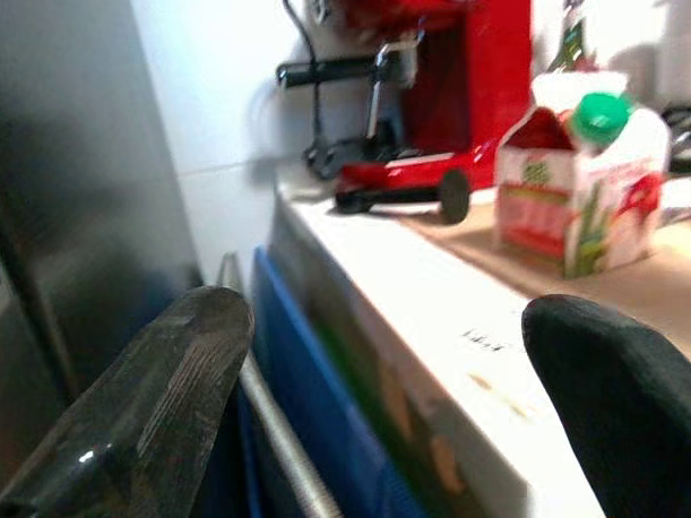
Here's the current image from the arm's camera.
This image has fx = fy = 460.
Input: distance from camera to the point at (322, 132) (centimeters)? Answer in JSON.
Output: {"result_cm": 52.9}
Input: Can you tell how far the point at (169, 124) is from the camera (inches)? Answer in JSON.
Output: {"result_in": 23.5}
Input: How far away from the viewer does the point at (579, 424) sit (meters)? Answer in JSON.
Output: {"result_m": 0.083}
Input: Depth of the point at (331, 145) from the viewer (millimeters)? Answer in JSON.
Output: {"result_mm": 527}
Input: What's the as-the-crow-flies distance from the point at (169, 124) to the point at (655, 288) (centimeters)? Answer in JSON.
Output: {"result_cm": 56.3}
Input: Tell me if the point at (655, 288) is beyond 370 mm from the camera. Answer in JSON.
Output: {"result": false}
